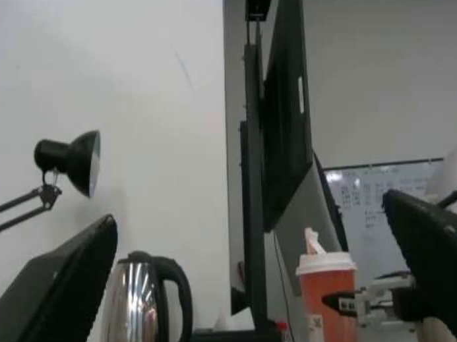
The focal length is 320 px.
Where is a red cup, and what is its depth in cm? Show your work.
Pixel: (326, 273)
Edges: (308, 333), (356, 329)
Span in the image = √((356 − 308)² + (333 − 329)²) = 48 px
True span ≈ 6.4 cm
Depth = focal length × true span ÷ span in the image = 320 × 6.4 ÷ 48 = 42.7 cm
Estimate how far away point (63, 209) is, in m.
0.88
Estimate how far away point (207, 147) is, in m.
0.91
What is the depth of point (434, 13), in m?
3.14
